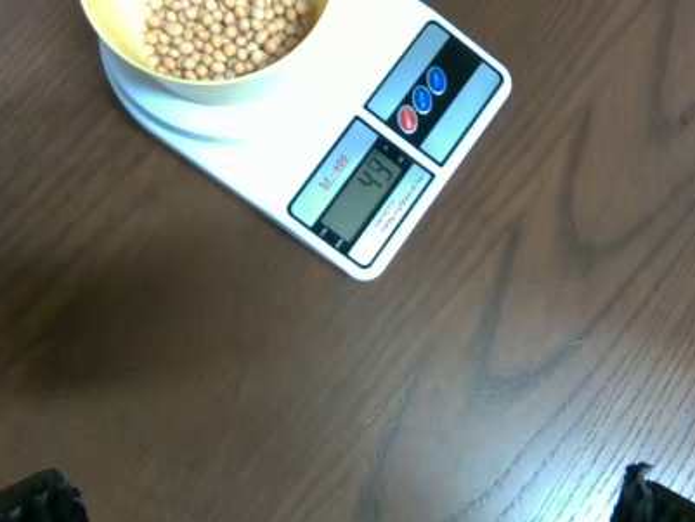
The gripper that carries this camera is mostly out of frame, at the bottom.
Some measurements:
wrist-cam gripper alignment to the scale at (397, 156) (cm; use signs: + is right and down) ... (+2.6, -1.2)
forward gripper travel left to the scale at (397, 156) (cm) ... 25.0
